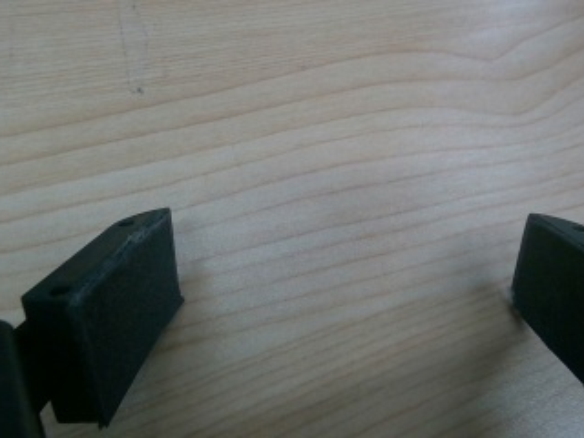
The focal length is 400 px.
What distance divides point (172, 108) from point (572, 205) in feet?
0.408

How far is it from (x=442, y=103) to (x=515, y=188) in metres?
0.036

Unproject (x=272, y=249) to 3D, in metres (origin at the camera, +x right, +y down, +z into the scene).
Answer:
(-0.005, 0.008, 0.106)

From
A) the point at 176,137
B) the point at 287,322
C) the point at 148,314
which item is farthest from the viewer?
the point at 176,137

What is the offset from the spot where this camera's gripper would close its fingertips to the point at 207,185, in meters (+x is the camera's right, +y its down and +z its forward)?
(-0.039, -0.017, 0.002)

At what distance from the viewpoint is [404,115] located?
0.411 feet

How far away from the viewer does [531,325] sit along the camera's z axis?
91mm

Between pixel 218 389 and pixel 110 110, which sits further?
pixel 110 110

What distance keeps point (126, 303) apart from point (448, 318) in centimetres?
7.4

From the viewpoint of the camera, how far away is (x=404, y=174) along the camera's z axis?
4.56 inches

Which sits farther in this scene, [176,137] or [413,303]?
[176,137]

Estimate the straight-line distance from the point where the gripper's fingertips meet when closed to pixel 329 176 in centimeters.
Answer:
2.1

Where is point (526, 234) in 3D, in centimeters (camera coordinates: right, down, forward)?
(5.1, 0.3, 8.3)

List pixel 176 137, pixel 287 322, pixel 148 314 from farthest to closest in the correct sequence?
pixel 176 137 > pixel 287 322 > pixel 148 314

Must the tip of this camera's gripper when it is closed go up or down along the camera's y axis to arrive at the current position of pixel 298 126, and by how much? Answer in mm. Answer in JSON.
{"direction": "up", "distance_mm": 36}

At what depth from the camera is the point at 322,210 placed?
4.37 inches

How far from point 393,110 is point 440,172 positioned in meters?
0.026

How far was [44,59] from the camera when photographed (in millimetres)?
137

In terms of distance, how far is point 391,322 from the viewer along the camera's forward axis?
9.7 centimetres

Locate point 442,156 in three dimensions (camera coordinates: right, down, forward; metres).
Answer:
(0.046, -0.019, 0.118)

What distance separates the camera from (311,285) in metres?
0.102

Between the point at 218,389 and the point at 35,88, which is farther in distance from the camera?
the point at 35,88

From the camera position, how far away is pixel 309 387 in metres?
0.091

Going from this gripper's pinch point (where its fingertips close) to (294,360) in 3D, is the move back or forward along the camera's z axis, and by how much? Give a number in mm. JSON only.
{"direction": "back", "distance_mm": 19}

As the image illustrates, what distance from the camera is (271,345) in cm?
9.5

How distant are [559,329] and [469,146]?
63 mm

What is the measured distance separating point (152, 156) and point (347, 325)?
2.94 inches
